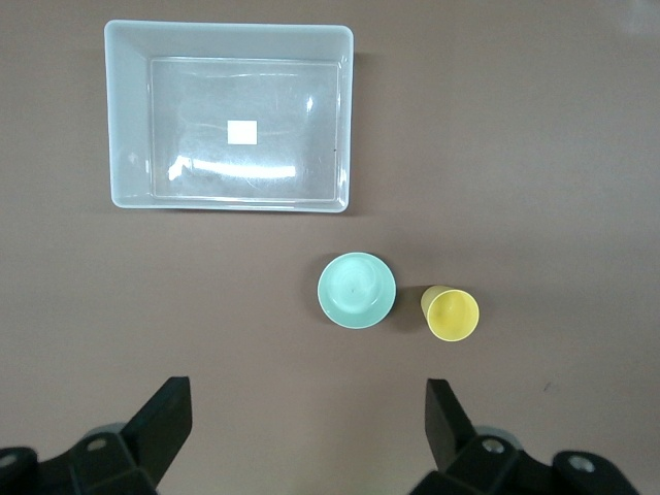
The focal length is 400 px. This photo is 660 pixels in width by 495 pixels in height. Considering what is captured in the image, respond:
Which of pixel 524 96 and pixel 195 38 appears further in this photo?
pixel 524 96

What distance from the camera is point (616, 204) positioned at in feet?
2.12

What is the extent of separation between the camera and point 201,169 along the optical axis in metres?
0.63

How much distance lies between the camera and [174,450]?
0.442ft

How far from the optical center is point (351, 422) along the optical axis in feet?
2.26

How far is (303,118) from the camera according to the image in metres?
0.62

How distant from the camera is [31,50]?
0.60 m

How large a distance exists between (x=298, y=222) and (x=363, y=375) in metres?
0.28

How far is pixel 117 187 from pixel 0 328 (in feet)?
1.15

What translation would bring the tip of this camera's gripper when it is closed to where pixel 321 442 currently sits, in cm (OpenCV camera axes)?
(-1.1, 27.0, 52.8)

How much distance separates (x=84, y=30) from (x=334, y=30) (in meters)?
0.39

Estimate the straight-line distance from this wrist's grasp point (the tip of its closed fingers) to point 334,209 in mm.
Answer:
425

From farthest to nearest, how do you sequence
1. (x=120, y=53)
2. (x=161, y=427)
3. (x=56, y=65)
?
(x=56, y=65) → (x=120, y=53) → (x=161, y=427)

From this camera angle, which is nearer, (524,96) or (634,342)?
(524,96)

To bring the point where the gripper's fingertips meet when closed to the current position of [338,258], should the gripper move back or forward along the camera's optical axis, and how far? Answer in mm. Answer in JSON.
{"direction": "forward", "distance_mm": 478}

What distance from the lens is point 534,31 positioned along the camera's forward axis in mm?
609

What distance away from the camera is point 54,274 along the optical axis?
0.65m

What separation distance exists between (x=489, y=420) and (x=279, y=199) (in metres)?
0.52

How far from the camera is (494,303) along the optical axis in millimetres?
664

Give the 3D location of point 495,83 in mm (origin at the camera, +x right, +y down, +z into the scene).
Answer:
(253, -263, 618)

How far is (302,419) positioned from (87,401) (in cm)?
36.9

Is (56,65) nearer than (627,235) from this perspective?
Yes

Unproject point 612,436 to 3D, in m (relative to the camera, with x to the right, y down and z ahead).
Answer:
(0.491, 0.325, 0.697)

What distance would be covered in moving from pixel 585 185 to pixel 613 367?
1.044 feet

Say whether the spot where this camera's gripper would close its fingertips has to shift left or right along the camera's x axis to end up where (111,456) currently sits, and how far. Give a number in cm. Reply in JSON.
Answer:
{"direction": "left", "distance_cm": 4.5}

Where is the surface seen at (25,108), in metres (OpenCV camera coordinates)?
(-0.477, -0.222, 0.613)

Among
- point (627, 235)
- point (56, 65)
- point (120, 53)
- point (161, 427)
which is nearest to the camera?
point (161, 427)
